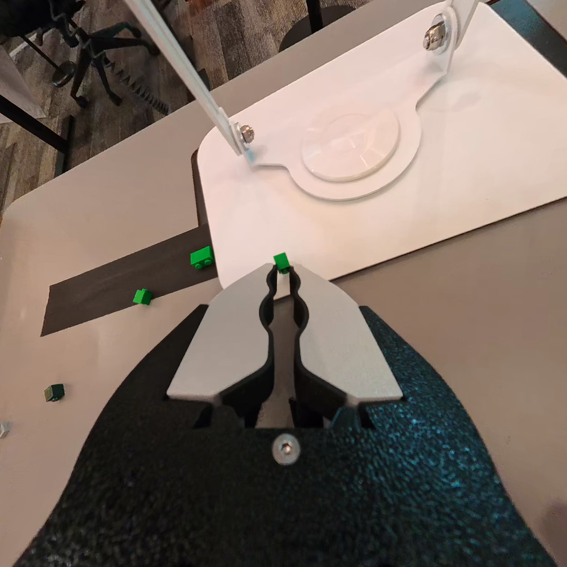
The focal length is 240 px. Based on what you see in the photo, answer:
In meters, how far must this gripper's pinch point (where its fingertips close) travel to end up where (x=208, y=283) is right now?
0.063

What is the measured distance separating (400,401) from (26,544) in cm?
27.6

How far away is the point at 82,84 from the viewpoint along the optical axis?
181.0 centimetres

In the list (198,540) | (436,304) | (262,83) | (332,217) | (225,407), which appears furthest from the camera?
(262,83)

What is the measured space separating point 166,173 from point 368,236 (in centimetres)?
19.2

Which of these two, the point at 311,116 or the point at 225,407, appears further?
the point at 311,116

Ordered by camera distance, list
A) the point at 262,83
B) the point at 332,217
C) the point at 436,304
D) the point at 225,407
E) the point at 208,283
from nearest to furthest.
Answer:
the point at 225,407, the point at 436,304, the point at 332,217, the point at 208,283, the point at 262,83

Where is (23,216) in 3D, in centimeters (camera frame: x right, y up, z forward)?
(-30.4, 7.8, 27.8)

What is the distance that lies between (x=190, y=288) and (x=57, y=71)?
3028 millimetres

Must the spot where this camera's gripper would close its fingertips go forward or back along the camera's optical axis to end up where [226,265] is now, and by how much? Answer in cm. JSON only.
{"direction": "forward", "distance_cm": 2.5}

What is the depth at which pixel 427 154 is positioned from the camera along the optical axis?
144 millimetres

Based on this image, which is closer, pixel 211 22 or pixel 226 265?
pixel 226 265

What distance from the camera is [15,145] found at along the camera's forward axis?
1.915 meters

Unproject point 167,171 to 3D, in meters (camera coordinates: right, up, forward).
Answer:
(-0.108, 0.104, 0.220)

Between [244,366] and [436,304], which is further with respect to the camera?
[436,304]

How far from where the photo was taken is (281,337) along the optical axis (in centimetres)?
14.8

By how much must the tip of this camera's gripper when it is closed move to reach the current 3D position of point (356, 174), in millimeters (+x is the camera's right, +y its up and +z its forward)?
(45, 58, 2)

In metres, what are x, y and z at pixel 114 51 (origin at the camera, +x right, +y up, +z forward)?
(-1.244, 1.708, 1.754)

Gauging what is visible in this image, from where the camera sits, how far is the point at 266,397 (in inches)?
2.98

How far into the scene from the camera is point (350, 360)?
74 millimetres

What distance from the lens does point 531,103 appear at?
0.434 ft

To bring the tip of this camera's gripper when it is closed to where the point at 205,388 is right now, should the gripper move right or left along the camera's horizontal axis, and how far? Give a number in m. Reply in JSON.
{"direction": "left", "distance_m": 0.022}

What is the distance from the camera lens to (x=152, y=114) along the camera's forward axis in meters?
1.410

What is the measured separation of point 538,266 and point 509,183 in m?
0.046

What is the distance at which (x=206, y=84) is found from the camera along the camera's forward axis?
1.296 metres

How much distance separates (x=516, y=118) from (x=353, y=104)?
92 millimetres
